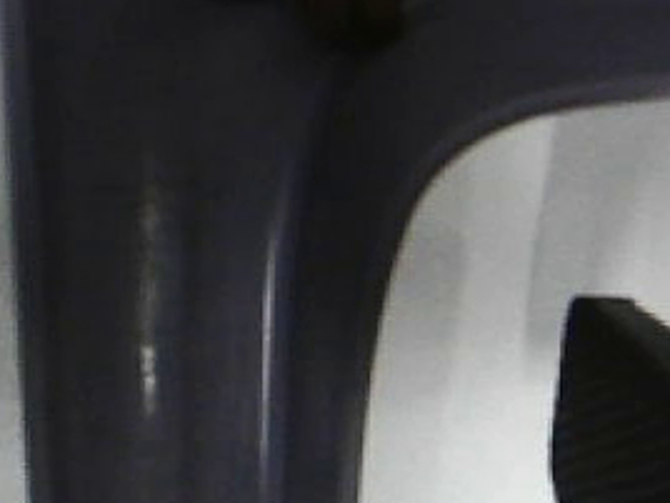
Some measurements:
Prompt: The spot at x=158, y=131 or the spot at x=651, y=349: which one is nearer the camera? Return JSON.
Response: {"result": "spot at x=651, y=349"}

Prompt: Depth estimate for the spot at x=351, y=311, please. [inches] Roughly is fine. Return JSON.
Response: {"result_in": 5}

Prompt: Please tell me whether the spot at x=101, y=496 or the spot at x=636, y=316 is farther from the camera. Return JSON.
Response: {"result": "spot at x=101, y=496"}

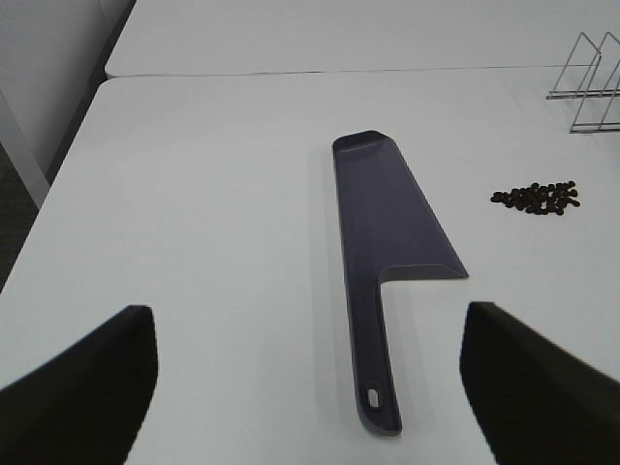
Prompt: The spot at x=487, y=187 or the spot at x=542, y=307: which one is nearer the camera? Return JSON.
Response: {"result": "spot at x=542, y=307"}

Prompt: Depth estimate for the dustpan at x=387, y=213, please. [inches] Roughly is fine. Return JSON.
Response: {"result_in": 20}

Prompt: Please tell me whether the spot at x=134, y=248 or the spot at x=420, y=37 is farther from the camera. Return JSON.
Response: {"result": "spot at x=420, y=37"}

